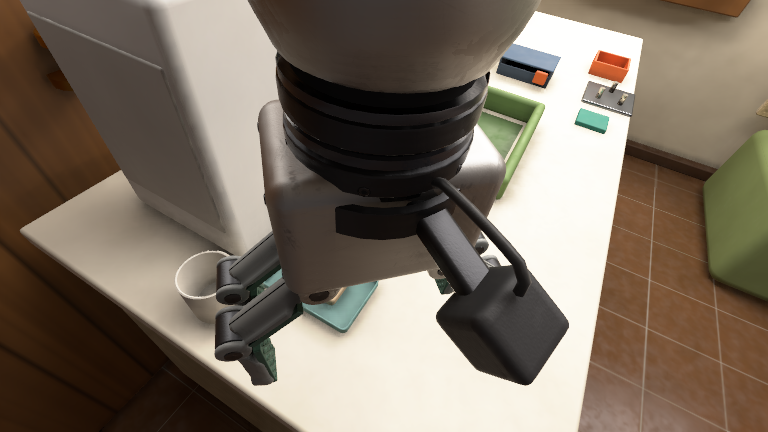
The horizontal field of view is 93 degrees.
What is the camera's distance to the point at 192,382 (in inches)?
53.23

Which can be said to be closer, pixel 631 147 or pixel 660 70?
pixel 660 70

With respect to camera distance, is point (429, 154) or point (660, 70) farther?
point (660, 70)

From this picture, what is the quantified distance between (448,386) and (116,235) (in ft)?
2.236

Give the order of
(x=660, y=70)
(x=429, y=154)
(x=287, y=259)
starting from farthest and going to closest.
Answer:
1. (x=660, y=70)
2. (x=287, y=259)
3. (x=429, y=154)

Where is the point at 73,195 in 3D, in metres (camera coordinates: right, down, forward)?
(-0.716, -0.047, 0.839)

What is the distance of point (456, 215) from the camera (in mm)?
129

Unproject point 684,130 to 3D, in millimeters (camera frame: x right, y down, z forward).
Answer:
(1938, -552, 2347)

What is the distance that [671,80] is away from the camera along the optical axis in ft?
7.274

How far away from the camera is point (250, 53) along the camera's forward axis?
493 millimetres

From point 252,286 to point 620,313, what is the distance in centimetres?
195.1

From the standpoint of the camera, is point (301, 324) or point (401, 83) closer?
point (401, 83)

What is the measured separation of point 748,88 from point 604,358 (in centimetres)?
182.5

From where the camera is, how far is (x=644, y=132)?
2.469 meters

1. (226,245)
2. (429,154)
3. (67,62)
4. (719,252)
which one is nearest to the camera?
(429,154)

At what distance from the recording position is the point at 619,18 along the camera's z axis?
7.067 ft

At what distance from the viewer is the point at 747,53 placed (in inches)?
77.89

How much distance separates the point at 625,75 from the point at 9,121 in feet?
5.646

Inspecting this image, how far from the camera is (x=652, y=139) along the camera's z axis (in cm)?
247.1

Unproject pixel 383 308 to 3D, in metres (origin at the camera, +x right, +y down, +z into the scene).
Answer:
(-0.001, 0.166, 0.653)

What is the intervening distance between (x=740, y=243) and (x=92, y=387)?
2.674 metres

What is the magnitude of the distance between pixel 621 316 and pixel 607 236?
113.3 cm

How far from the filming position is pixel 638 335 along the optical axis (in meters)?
1.623
